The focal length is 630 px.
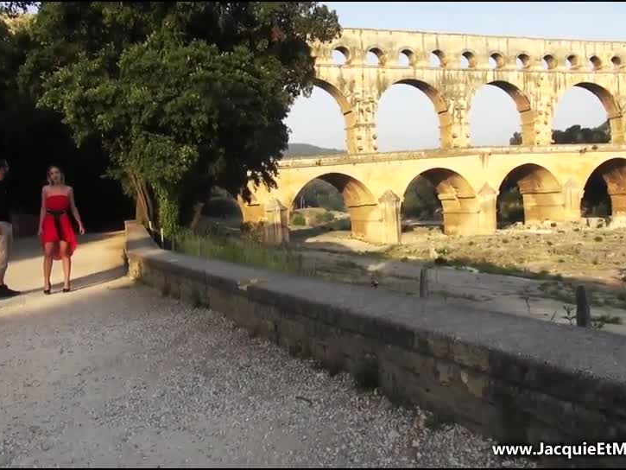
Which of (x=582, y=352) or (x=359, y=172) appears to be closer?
(x=582, y=352)

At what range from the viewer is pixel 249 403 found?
3.00 meters

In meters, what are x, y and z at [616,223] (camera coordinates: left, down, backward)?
(-16.91, -0.65, -34.61)

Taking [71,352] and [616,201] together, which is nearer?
[71,352]

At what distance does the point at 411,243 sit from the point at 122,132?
2130cm

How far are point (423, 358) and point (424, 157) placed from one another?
29211mm

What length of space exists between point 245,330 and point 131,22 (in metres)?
7.08

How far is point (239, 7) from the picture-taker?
10278 millimetres

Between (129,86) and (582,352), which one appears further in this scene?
(129,86)

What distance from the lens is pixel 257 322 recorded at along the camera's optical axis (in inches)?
164

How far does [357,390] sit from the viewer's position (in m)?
2.99

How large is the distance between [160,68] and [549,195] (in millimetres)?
29236

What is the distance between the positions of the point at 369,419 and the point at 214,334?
6.24 feet

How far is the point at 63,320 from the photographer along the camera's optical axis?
5.06 m

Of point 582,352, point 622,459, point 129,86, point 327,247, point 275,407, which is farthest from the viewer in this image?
point 327,247

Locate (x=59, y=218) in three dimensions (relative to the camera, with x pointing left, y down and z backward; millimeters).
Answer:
(2492, -165, -6181)

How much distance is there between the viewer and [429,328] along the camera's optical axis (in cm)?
269

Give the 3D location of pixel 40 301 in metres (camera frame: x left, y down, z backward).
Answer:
(2.54, 0.62, -5.87)

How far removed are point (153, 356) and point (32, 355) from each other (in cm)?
84

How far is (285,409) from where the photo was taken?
9.45 feet

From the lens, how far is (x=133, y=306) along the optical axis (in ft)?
18.3

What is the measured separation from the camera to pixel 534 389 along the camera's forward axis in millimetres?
2160

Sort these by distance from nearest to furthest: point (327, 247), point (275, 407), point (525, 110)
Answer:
1. point (275, 407)
2. point (327, 247)
3. point (525, 110)
